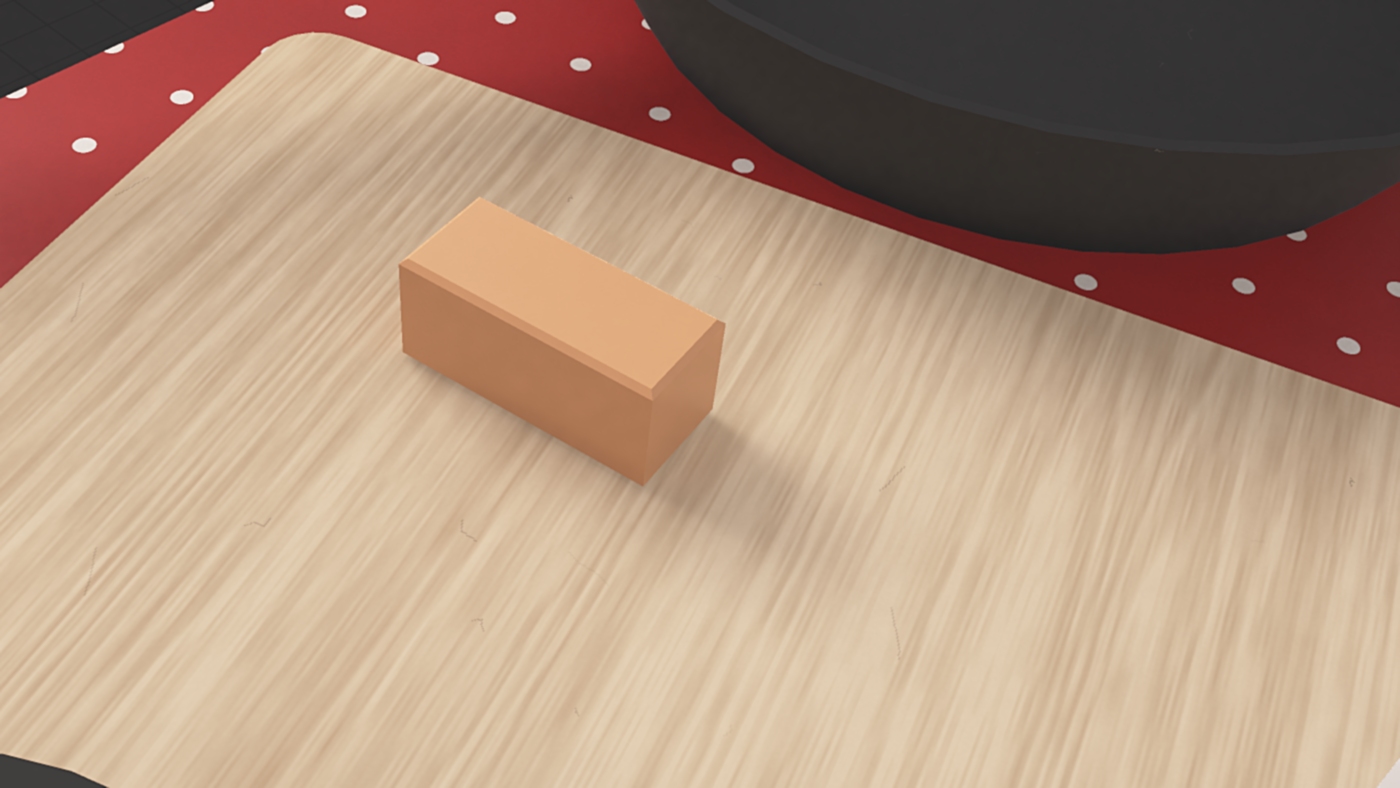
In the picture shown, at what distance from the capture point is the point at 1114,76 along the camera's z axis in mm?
367

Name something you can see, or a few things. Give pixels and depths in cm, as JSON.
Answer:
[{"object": "block", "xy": [560, 338], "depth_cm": 26.7}]

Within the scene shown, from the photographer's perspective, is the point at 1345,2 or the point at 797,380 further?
the point at 1345,2

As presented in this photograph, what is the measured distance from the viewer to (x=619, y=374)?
0.263 metres

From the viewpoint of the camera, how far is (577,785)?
239 millimetres

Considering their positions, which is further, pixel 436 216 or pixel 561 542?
pixel 436 216

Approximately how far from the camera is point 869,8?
37.6 cm

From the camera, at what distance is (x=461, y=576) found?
26.2 cm

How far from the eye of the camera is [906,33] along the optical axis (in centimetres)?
37.1

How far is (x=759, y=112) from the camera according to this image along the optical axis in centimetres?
33.0

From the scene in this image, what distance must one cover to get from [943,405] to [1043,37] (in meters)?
0.118

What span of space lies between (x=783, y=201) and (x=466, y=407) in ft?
0.275

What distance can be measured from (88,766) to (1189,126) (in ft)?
0.832

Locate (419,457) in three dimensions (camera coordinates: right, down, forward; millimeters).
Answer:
(-47, 11, 278)

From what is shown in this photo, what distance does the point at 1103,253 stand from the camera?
0.332m

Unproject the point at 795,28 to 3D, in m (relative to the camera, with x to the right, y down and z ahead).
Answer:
(0.021, -0.081, 0.368)

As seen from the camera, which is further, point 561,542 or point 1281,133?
point 1281,133

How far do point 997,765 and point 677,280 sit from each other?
0.112m
